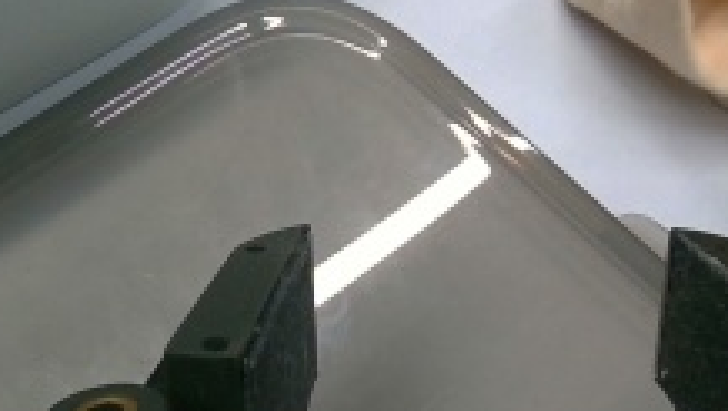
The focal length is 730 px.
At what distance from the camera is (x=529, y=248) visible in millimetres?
155

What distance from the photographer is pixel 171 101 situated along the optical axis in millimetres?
164

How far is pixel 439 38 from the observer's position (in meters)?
0.183

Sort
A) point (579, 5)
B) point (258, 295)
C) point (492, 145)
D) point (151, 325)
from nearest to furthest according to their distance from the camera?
point (258, 295) → point (151, 325) → point (492, 145) → point (579, 5)

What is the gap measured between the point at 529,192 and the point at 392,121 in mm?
35

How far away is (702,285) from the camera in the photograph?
89mm

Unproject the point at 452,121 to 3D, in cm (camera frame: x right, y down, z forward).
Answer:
(2.1, -1.9, 17.0)

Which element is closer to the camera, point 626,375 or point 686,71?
point 626,375

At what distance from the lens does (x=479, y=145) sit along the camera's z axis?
0.550 feet

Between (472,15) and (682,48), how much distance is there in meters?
0.052

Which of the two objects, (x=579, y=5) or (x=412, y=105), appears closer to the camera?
(x=412, y=105)

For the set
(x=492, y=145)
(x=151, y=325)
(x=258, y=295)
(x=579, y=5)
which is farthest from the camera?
(x=579, y=5)

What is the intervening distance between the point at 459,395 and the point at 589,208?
0.055m

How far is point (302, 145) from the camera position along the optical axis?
6.38 inches

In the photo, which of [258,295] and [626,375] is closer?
[258,295]

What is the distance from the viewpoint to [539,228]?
0.517 ft

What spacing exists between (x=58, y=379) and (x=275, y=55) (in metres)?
0.086

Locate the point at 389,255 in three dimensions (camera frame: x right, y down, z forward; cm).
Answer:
(0.5, 1.1, 15.1)

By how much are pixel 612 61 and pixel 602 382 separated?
87 millimetres

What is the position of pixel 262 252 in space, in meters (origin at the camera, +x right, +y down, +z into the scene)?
(-0.013, 0.006, 0.098)

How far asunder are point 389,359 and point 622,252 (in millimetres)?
59

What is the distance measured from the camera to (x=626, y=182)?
168 mm

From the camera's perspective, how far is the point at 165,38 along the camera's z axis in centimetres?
17.2
